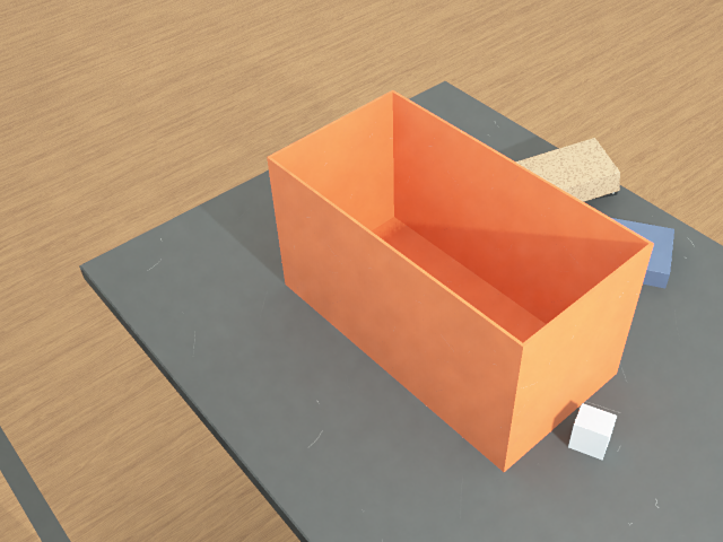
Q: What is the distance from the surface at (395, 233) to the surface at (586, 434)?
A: approx. 0.426 metres
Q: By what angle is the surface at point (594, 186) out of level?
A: approx. 89°
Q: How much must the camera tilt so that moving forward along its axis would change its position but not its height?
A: approx. 45°
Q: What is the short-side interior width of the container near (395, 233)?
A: approx. 0.199 metres
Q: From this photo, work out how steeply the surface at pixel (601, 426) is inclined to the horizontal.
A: approx. 1°
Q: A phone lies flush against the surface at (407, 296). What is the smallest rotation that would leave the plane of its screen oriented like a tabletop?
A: approx. 90°
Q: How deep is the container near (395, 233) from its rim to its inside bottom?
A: approx. 0.217 metres
